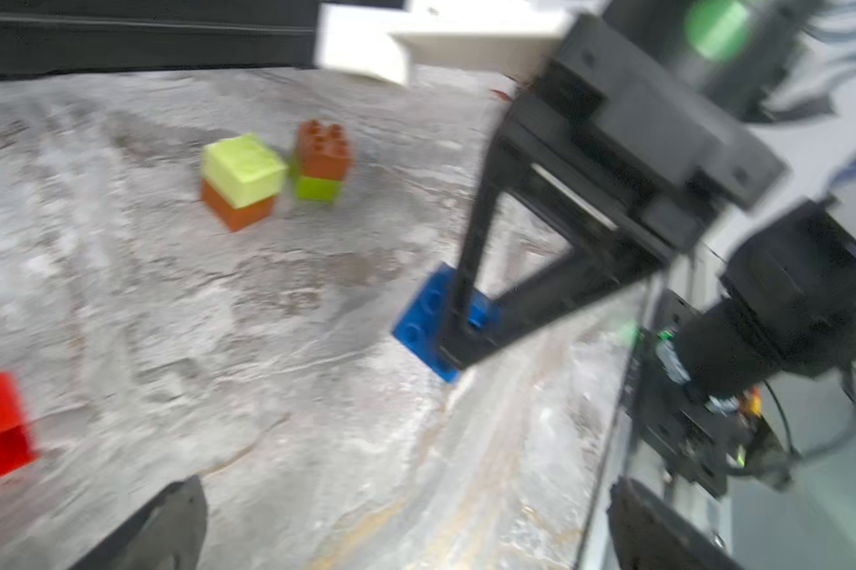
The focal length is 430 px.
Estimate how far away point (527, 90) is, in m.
0.133
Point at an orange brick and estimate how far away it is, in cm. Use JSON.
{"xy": [238, 217], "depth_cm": 24.5}
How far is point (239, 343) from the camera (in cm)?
21.1
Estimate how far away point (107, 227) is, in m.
0.216
